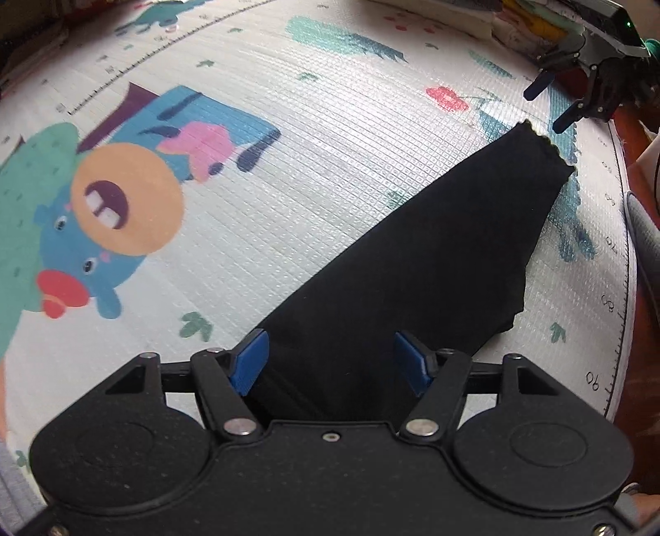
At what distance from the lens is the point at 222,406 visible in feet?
0.221

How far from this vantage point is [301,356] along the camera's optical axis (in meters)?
0.188

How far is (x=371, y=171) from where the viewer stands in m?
0.267

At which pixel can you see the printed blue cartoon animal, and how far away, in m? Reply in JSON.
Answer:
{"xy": [95, 231], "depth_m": 0.215}

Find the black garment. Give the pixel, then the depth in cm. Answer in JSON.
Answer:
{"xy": [413, 268], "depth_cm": 22.8}

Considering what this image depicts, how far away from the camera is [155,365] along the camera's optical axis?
0.081 meters

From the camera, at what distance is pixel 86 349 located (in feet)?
0.583

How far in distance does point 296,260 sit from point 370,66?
29.4 cm

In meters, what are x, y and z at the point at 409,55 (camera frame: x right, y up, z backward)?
(0.118, 0.315, -0.371)

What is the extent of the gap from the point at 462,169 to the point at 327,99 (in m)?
0.162

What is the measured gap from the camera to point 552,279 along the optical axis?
0.248 m

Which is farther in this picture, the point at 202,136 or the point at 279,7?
the point at 279,7

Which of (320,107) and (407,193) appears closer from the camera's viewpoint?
(407,193)

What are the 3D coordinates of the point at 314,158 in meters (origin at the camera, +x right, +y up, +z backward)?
(-0.015, 0.096, -0.265)

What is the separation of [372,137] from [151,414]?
291 millimetres

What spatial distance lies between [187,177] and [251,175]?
58mm

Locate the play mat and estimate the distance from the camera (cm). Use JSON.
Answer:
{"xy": [289, 186], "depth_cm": 25.1}

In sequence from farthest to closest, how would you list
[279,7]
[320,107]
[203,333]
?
[279,7] → [320,107] → [203,333]

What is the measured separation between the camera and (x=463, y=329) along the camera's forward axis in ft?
0.698

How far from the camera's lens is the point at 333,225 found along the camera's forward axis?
241 mm
